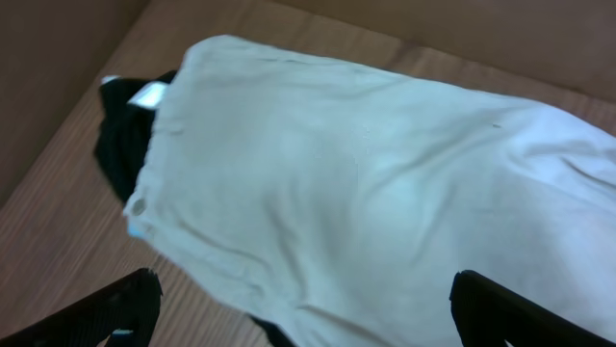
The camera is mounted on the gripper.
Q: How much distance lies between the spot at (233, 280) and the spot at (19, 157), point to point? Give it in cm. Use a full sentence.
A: Measured point to point, the spot at (233, 280) and the spot at (19, 157) are 35.8 centimetres apart.
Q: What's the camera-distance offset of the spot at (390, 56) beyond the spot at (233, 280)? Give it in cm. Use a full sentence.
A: The extra depth of the spot at (390, 56) over the spot at (233, 280) is 7.9 centimetres.
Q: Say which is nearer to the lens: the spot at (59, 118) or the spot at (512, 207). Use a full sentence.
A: Measured from the camera, the closer of the spot at (59, 118) and the spot at (512, 207) is the spot at (512, 207).
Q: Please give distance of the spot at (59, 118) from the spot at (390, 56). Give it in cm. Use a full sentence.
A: From the spot at (59, 118) to the spot at (390, 56) it is 45.4 centimetres.
